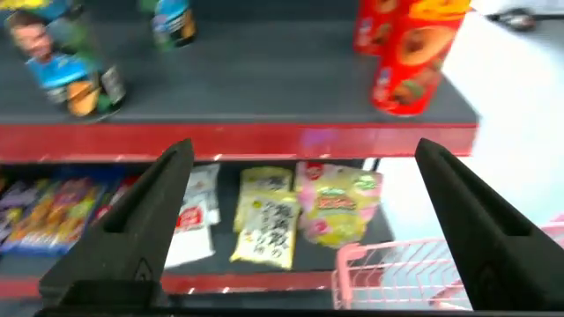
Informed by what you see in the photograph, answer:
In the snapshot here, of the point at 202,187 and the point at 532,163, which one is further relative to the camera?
the point at 532,163

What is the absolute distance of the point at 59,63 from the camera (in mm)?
263

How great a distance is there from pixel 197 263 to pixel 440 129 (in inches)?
21.37

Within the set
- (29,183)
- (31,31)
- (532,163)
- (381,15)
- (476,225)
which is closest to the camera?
(476,225)

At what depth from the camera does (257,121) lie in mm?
316

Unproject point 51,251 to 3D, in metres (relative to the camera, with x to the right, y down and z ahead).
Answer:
(-0.504, 0.197, 0.642)

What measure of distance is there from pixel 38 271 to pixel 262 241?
48.2 cm

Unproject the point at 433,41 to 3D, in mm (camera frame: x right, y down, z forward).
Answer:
(137, -108, 260)

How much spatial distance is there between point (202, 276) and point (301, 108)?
46.5 centimetres

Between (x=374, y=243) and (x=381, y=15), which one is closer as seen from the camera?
(x=381, y=15)

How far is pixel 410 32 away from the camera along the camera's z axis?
0.868 feet

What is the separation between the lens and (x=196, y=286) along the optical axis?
0.638m

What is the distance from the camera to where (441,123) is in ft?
1.047

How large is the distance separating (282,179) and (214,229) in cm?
21.4

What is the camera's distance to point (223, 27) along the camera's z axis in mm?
505

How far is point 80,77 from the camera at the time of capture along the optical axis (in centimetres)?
28.0

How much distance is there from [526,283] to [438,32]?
0.247 m

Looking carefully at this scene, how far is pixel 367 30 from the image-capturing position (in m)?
0.411

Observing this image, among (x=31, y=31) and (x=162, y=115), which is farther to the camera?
(x=162, y=115)

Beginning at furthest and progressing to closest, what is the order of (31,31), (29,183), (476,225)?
(29,183) > (31,31) > (476,225)

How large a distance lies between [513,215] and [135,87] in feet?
1.275

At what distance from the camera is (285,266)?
0.623 meters

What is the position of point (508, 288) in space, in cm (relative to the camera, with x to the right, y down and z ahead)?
(5.9, 3.3, 7.6)
